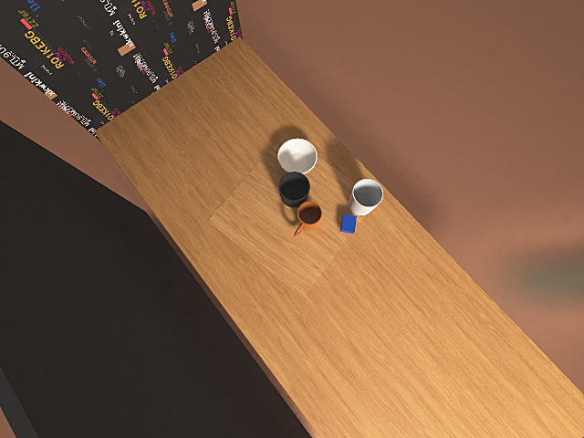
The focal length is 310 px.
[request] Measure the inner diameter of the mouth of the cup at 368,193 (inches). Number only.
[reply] 3
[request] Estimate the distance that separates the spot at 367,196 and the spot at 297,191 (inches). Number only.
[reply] 9
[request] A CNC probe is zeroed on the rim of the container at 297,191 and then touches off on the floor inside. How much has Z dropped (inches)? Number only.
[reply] 3
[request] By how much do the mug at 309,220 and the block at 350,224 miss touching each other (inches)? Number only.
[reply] 3
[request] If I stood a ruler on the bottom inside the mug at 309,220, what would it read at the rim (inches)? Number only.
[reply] 3
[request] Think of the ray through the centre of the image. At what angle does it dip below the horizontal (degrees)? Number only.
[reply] 75
